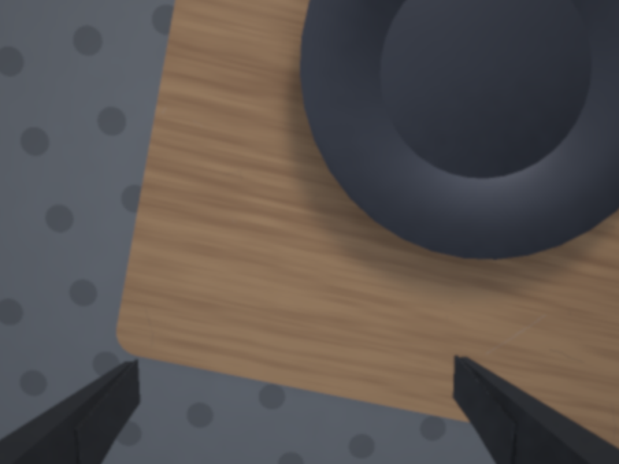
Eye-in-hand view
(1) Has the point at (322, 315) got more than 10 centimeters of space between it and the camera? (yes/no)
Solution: yes
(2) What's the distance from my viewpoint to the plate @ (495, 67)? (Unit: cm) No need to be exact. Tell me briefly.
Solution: 24 centimeters.
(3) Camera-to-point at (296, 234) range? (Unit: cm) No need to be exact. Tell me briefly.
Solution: Around 25 centimeters.
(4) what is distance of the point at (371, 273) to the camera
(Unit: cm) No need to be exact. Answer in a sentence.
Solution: It's about 25 centimeters away.
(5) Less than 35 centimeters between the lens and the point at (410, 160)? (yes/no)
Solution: yes
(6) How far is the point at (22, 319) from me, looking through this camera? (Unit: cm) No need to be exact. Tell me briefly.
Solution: 25 centimeters.
